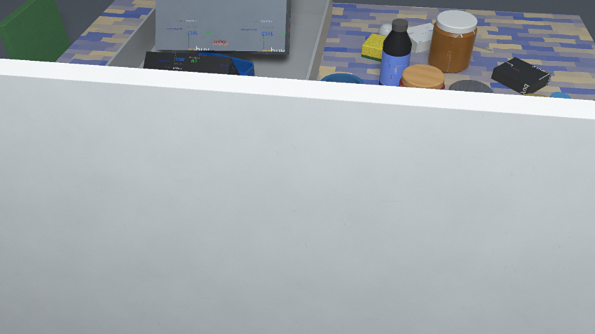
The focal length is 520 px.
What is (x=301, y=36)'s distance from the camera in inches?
48.49

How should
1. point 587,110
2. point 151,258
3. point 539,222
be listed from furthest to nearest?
point 151,258, point 539,222, point 587,110

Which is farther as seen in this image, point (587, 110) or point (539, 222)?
point (539, 222)

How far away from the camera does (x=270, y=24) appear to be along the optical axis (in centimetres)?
107.1

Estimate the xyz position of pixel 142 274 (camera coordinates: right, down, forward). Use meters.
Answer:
(-0.149, 0.104, 0.495)

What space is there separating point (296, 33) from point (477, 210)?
3.112ft

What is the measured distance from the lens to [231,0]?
3.543 feet

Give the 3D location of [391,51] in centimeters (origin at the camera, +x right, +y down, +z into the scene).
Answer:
(18.0, -22.2, 98.9)

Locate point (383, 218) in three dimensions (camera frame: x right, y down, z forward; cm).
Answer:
(6.6, 3.9, 39.3)

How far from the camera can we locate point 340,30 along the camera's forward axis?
4.122 ft

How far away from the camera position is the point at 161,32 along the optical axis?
43.85 inches

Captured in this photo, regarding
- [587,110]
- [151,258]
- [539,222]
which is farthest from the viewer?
[151,258]

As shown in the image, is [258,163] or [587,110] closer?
[587,110]

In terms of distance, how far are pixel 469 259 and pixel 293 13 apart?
103.5cm

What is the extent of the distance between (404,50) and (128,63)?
1.872ft

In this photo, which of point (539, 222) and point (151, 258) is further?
point (151, 258)

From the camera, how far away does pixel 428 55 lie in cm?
112.7

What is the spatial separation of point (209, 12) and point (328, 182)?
81.7cm

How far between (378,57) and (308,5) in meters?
0.28

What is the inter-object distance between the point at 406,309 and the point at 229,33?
78.2 centimetres

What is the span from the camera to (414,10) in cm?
133.3

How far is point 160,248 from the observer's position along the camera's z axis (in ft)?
1.52

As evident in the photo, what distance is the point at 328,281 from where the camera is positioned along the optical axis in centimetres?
45.7
